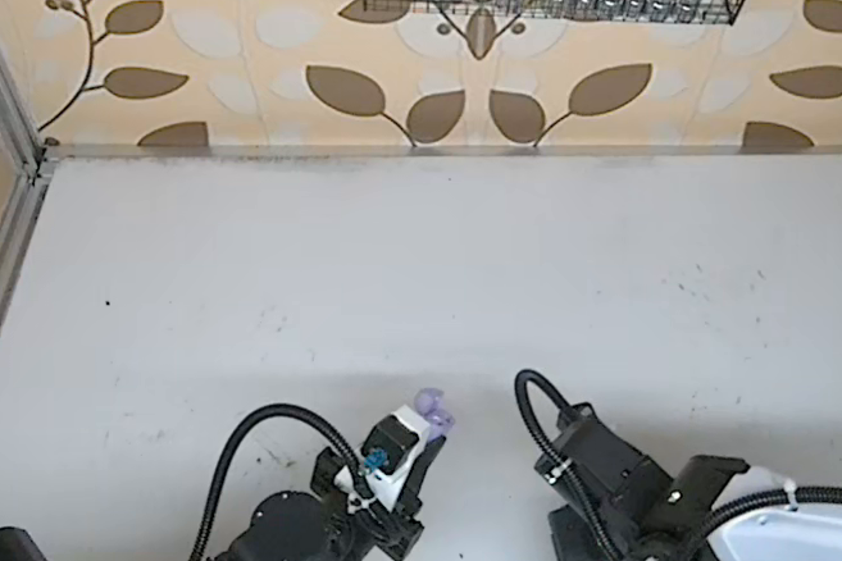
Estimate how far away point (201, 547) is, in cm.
74.1
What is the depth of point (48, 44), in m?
1.140
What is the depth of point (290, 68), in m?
1.162
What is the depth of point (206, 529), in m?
0.744
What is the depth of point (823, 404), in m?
0.989
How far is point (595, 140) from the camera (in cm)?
124.5
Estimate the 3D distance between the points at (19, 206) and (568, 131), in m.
0.728
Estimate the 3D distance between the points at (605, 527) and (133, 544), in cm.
36.6
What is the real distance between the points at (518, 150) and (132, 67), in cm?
50.2
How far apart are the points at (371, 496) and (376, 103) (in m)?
0.629
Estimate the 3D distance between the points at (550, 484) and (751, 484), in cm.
14.9
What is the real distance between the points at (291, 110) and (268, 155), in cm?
6.6
